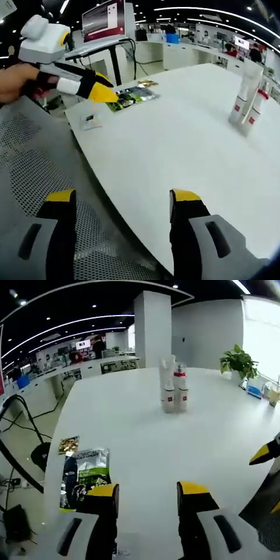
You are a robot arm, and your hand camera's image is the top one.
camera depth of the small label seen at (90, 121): 0.308 m
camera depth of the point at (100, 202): 0.174 m
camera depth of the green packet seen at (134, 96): 0.380 m
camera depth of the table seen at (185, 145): 0.248 m
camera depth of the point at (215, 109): 0.340 m
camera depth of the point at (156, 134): 0.272 m
